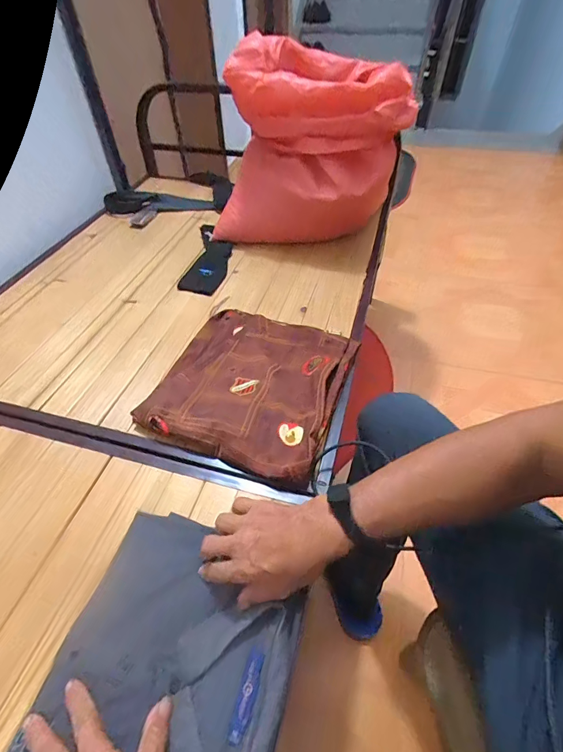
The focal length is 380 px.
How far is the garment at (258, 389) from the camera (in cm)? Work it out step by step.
Endpoints: (133, 409), (312, 474)
Physical size ≈ 31.5 cm
Size in pixels = √((312 - 133)² + (474 - 409)²) = 190 px
Distance from the camera = focal length × physical size / size in pixels = 380 × 31.5 / 190 = 63.0 cm
